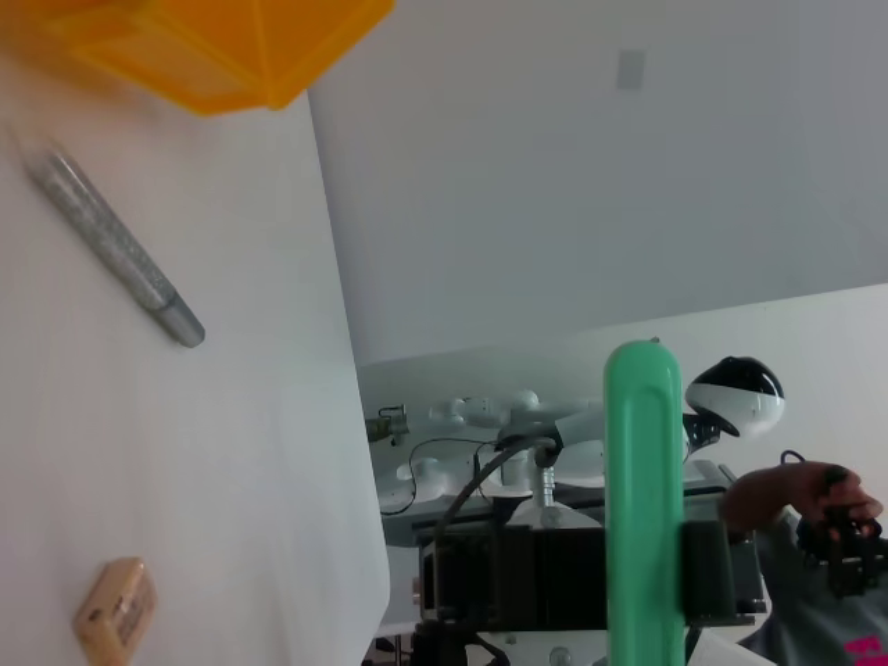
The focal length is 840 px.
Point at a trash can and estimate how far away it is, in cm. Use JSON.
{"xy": [210, 47], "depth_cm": 30.5}
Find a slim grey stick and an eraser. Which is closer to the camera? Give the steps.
Slim grey stick: pixel (118, 250), depth ≈ 32.5 cm
Eraser: pixel (115, 608), depth ≈ 27.9 cm
Depths: 27.9 < 32.5
Closer: eraser
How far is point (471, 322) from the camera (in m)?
0.721
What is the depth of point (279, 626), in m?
0.451
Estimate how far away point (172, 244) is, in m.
0.395
